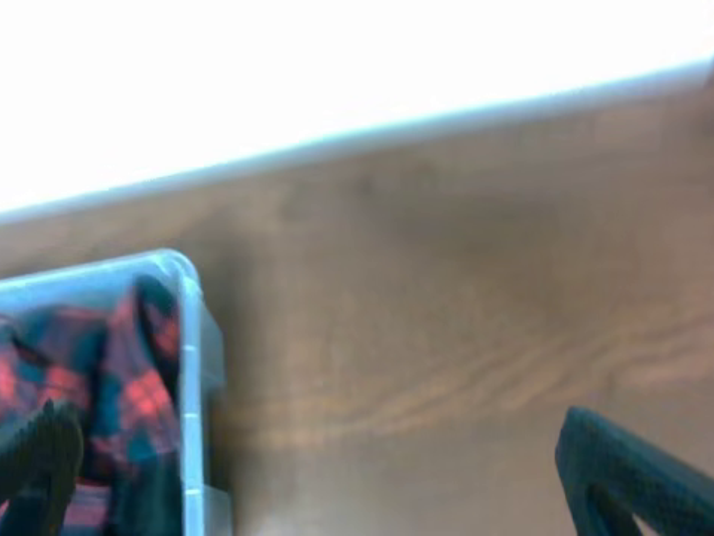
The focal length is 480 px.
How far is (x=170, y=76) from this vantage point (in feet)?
1.534

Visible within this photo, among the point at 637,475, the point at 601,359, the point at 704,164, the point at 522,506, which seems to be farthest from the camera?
the point at 704,164

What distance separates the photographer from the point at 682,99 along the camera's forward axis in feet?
1.949

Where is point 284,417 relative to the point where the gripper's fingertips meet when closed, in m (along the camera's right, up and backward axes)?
(-0.063, -0.111, -0.372)

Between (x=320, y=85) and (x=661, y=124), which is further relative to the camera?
(x=661, y=124)

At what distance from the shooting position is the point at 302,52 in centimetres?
47.6

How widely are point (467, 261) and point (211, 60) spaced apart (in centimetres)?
33.1

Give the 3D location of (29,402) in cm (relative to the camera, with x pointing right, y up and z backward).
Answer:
(-23.0, -9.5, -31.9)

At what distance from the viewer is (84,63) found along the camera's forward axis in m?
0.433

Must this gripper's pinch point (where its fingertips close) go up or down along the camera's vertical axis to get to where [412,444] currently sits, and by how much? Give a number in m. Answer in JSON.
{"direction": "down", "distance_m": 0.128}

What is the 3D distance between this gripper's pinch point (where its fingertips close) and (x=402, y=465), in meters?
0.380

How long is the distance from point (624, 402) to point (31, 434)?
0.490 metres

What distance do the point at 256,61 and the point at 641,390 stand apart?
0.480 m

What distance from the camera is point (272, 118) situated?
547mm

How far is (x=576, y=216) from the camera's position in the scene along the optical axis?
21.17 inches

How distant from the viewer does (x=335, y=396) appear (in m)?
0.472

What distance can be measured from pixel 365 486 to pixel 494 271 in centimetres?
24.9

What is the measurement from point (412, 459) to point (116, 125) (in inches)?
18.10

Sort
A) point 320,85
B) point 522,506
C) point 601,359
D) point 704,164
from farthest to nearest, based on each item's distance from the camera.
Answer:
point 704,164, point 320,85, point 601,359, point 522,506

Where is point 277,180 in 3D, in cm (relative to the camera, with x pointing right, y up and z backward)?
(-9.8, 10.6, -58.3)

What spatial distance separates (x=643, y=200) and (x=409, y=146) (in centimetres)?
26.0

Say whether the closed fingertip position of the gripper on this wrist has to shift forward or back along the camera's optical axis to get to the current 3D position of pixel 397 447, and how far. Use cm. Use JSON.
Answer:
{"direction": "forward", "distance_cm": 35.5}

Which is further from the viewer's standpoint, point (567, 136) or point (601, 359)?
point (567, 136)

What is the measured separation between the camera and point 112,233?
1.861 feet

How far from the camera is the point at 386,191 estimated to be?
0.567 m

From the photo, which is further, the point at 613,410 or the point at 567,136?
the point at 567,136

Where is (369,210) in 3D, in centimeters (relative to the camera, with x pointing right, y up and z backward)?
(1.3, 6.6, -55.7)
